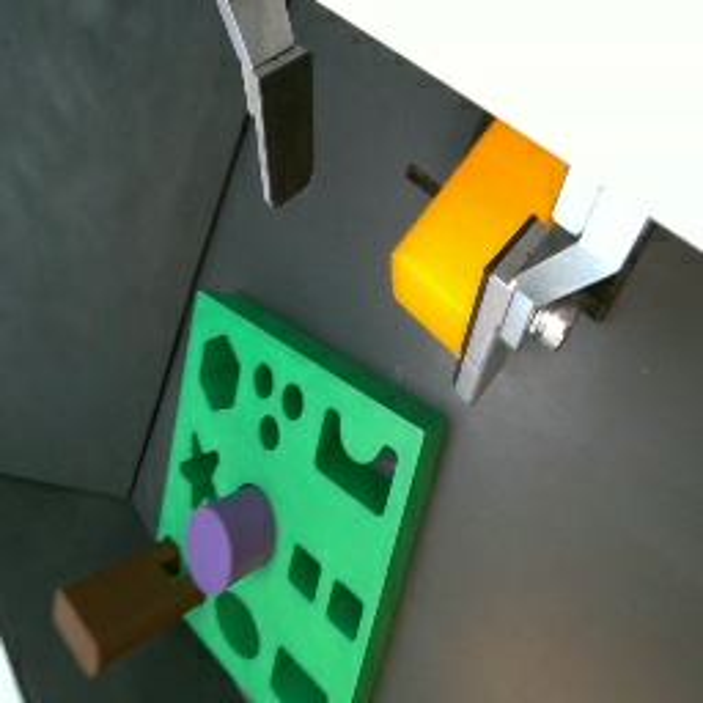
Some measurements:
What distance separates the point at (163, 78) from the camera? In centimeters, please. 38.4 centimeters
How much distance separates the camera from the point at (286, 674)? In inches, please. 14.7 inches
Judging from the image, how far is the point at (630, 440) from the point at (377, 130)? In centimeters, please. 24.5 centimeters
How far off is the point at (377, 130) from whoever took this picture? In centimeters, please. 34.6 centimeters
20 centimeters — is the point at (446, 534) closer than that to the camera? no
